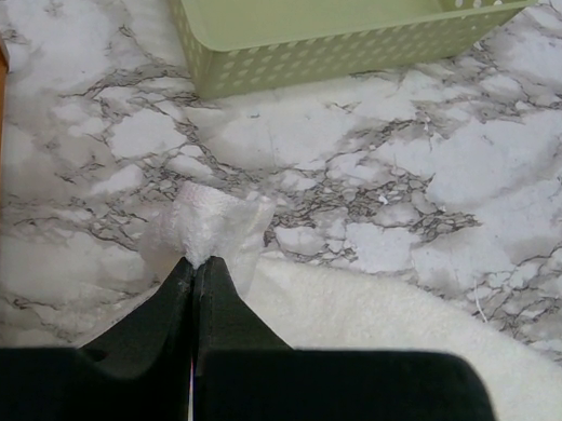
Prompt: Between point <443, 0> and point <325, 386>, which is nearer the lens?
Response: That's point <325, 386>.

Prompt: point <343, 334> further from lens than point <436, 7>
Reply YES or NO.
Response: NO.

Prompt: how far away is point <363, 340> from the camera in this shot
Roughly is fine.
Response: Around 0.36 metres.

